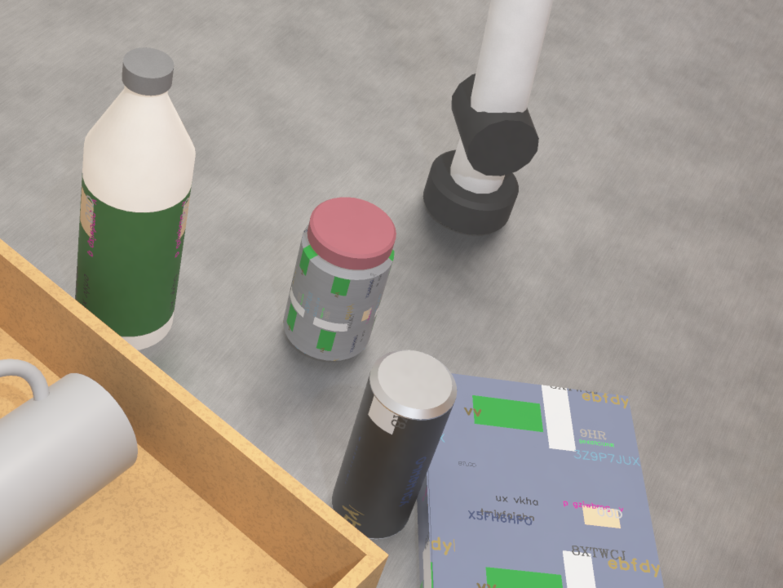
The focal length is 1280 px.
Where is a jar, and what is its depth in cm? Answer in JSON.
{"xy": [339, 278], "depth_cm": 86.5}
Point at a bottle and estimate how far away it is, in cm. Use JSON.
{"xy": [135, 204], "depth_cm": 79.9}
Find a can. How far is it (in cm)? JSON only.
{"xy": [393, 441], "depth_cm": 75.7}
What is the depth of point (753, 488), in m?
0.93
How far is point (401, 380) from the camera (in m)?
0.75
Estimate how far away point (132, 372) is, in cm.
80.1
